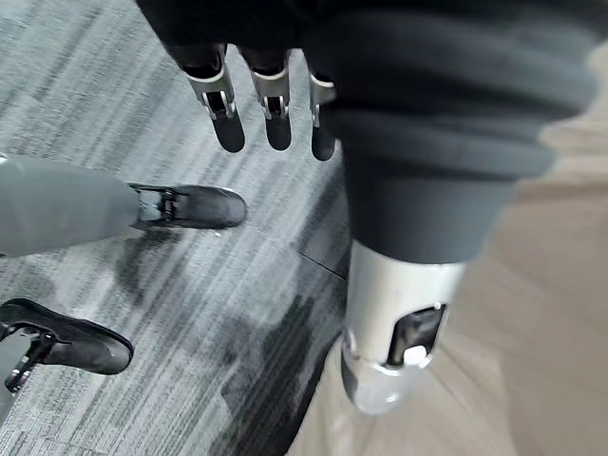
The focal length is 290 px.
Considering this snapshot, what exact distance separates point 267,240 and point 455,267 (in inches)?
19.51

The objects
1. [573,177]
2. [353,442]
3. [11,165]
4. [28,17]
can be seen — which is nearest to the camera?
[11,165]

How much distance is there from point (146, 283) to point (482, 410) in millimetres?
512

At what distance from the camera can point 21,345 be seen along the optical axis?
36.4cm

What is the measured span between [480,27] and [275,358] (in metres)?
0.60

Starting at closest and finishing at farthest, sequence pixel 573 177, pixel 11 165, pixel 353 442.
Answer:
pixel 11 165
pixel 573 177
pixel 353 442

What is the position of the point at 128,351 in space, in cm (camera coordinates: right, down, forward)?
(-32.1, 20.1, 50.3)

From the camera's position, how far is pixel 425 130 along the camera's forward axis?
0.05 meters

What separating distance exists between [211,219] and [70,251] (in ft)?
0.77

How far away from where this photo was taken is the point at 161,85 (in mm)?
492

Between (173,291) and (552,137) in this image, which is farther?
(173,291)

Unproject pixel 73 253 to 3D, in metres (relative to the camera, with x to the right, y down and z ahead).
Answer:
(-0.396, 0.027, 0.477)

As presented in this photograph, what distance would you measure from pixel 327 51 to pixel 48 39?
25.93 inches

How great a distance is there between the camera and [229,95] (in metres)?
0.14

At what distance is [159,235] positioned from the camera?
0.51 metres

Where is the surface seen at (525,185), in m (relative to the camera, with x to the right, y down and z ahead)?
(0.202, -0.049, 0.274)

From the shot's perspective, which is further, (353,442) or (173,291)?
(173,291)

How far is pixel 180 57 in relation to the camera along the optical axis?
0.10 meters

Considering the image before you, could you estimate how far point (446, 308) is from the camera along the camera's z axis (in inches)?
2.74

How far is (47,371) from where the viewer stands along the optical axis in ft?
1.58

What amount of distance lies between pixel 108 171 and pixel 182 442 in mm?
513

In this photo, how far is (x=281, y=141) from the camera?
0.629 feet
